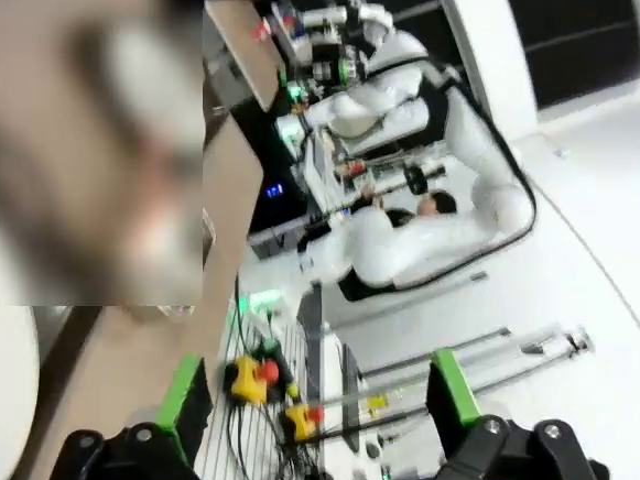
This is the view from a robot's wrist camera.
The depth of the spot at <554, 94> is 423.8cm.
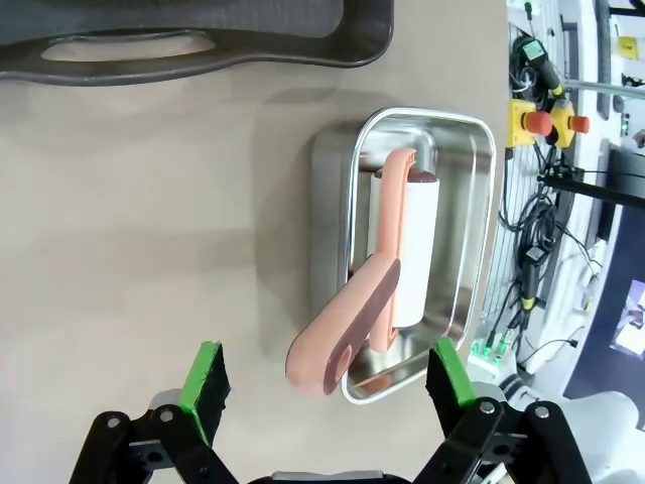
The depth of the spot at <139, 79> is 12.1cm.
